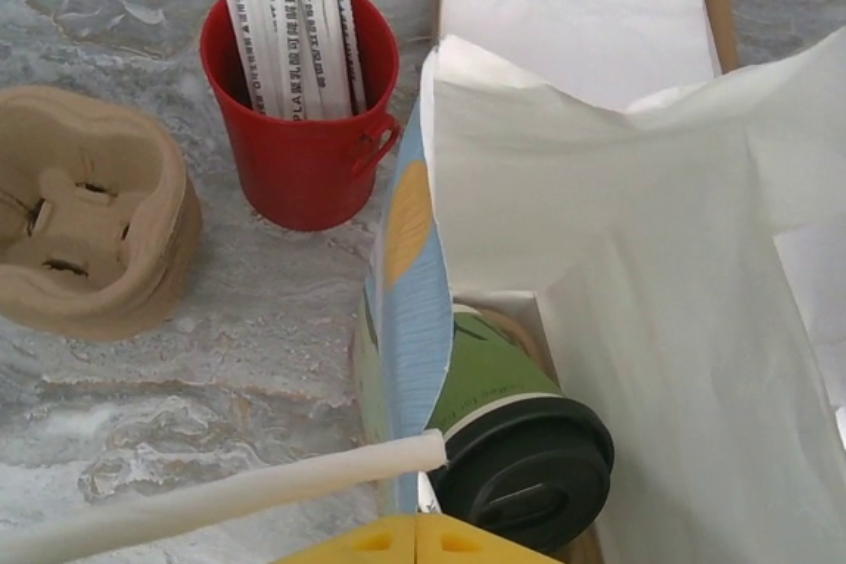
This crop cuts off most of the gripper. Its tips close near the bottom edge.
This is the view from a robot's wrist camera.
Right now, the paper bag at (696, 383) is 0.17 m from the gripper tips.
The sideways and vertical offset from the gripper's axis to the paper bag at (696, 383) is 0.11 m to the right and 0.04 m down.
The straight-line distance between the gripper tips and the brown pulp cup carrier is 0.29 m.
